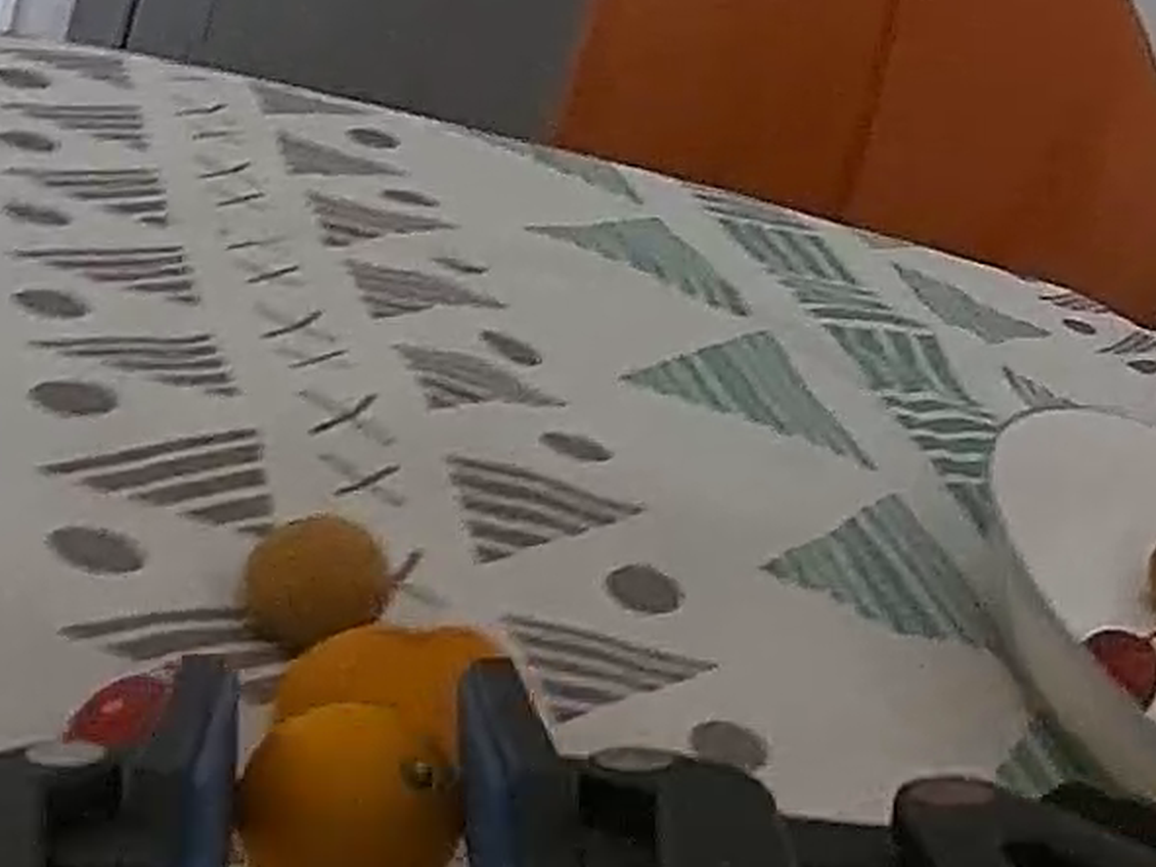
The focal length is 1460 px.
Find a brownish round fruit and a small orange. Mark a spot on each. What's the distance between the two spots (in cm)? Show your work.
Brownish round fruit: at (321, 574), depth ≈ 26.5 cm
Small orange: at (353, 821), depth ≈ 12.9 cm
Difference across the image ≈ 0.7 cm
Depth difference = 26.5 - 12.9 = 13.6 cm
Distance = sqrt(difference across the image^2 + depth difference^2) = sqrt(0.7^2 + 13.6^2) = 13.6 cm
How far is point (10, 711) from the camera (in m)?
0.233
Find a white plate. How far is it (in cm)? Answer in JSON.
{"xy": [1080, 486], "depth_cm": 38.4}
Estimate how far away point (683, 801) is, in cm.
9.7
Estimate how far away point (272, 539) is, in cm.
27.0
